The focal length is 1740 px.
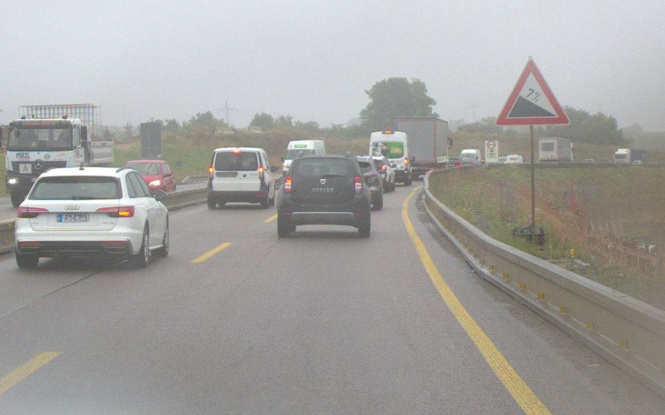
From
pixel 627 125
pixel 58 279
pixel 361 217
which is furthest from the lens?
pixel 361 217

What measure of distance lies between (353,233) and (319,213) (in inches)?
222

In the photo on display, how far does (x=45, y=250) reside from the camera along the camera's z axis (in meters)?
22.6

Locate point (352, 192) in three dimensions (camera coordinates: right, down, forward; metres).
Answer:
(0.38, -0.29, 32.53)

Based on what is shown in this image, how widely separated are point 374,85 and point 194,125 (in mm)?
4922

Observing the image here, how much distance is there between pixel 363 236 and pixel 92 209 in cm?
1070

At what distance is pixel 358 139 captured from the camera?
2713 cm

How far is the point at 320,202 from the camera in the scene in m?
32.8

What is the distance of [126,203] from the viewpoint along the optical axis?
22776 mm

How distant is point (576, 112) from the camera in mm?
26914

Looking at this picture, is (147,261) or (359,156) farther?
(359,156)

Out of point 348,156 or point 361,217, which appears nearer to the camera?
point 348,156

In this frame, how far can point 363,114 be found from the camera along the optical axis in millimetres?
27046

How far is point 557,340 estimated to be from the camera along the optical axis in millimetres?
14451

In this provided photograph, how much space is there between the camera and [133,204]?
22820 millimetres

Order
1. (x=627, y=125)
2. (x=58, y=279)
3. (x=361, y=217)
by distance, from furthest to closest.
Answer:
1. (x=361, y=217)
2. (x=627, y=125)
3. (x=58, y=279)

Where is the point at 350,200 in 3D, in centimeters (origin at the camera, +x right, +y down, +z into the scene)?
(33, -13, 3259)

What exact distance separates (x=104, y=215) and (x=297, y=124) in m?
10.4

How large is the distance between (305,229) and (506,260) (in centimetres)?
1136

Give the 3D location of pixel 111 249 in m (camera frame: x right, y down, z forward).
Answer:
(-2.89, 0.55, 22.68)

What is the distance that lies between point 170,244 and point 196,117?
170 centimetres

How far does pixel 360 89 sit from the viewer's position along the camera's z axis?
27.0 meters
